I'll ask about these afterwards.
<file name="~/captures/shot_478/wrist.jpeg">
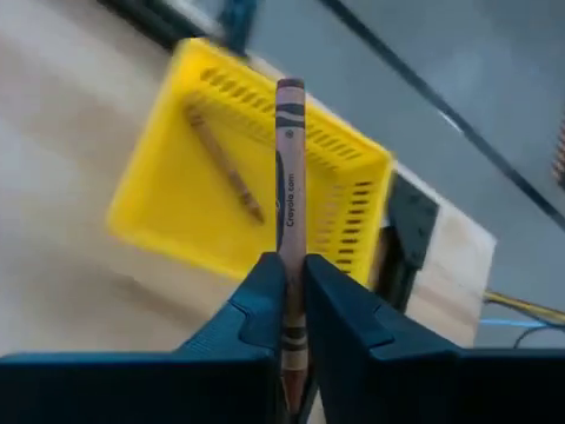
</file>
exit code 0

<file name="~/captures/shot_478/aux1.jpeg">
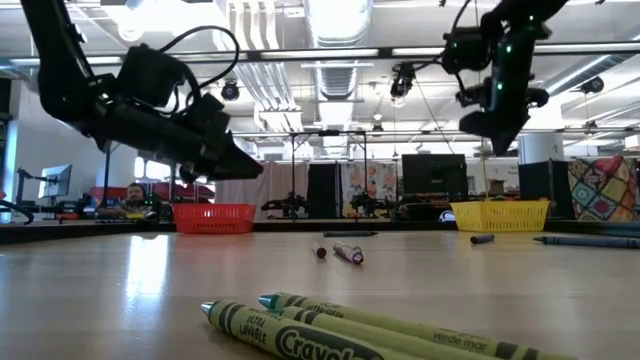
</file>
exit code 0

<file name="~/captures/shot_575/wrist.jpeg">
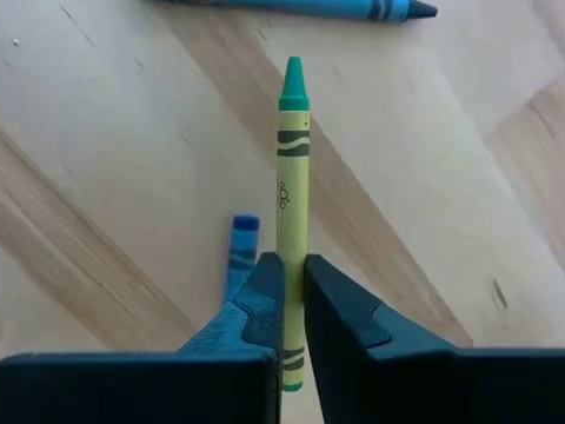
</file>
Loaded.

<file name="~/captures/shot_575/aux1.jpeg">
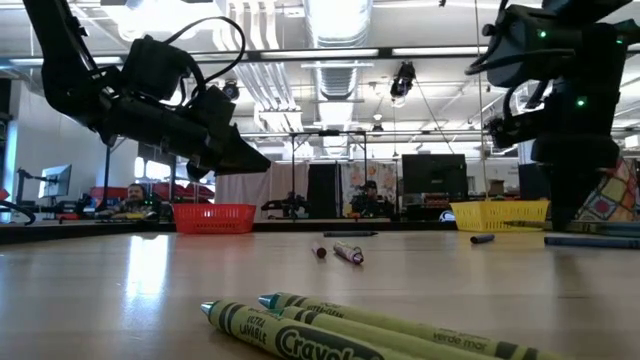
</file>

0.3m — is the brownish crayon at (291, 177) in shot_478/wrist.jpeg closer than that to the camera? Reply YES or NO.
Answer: YES
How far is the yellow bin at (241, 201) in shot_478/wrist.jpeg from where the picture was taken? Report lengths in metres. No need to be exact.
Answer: Its depth is about 0.26m.
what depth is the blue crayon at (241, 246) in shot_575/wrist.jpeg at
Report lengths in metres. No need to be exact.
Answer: 0.12m.
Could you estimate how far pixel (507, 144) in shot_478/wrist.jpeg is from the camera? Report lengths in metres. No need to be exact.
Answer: It's about 1.88m away.
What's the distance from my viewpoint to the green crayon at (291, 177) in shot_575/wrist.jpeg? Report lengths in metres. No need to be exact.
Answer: 0.10m.
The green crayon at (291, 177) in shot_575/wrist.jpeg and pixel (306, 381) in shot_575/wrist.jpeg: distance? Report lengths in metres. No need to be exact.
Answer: Roughly 0.08m in a straight line.
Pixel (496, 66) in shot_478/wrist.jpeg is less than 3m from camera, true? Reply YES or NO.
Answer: YES
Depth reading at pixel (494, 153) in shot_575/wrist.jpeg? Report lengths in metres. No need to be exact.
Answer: Its depth is about 0.14m.
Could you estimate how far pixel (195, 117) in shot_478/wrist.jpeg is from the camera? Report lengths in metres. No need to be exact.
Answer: 0.25m, roughly.
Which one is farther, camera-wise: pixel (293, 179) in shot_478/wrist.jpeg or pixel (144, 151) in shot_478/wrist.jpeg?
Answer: That's pixel (144, 151) in shot_478/wrist.jpeg.
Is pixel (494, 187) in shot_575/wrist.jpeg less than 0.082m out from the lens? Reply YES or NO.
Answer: NO
